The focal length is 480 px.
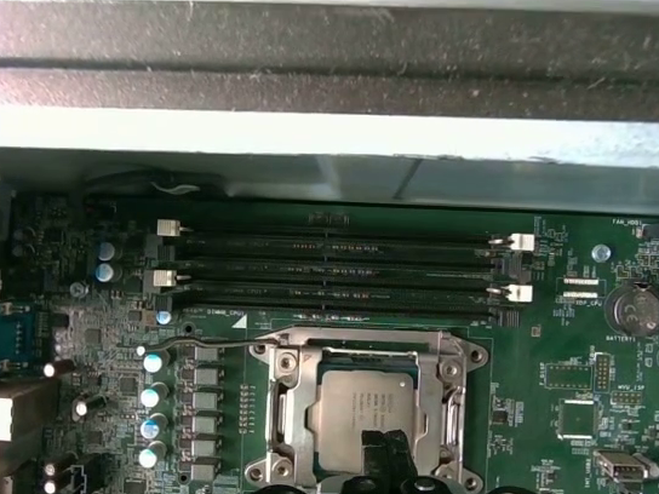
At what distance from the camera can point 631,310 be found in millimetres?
195

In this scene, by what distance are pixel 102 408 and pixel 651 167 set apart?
0.226 metres

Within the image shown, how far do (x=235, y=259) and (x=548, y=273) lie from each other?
0.136 metres

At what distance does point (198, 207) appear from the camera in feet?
0.700

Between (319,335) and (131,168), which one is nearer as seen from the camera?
(131,168)

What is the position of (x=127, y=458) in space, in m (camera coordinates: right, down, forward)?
(-0.090, 0.094, 0.213)

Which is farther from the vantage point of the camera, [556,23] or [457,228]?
[457,228]

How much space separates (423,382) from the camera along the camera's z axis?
19.8cm

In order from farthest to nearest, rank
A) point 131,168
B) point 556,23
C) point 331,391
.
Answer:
point 331,391, point 131,168, point 556,23

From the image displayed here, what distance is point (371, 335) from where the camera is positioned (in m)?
0.205

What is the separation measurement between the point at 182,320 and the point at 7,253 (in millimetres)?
79

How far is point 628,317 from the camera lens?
19.5cm

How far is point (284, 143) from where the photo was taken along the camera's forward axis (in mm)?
61

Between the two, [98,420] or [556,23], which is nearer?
[556,23]

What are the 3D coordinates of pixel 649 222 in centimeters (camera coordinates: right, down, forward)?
(13.9, -1.1, 20.2)

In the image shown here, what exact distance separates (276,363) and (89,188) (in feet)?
0.326

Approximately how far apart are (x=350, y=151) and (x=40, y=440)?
22.5cm

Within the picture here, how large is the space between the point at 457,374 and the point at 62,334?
174mm

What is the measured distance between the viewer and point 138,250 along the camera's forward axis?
21.5cm

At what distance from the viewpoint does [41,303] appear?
217 mm

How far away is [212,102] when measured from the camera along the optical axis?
0.201 ft

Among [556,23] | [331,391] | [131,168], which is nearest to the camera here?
[556,23]

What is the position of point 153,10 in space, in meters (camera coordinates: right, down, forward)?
(-0.022, -0.029, 0.060)
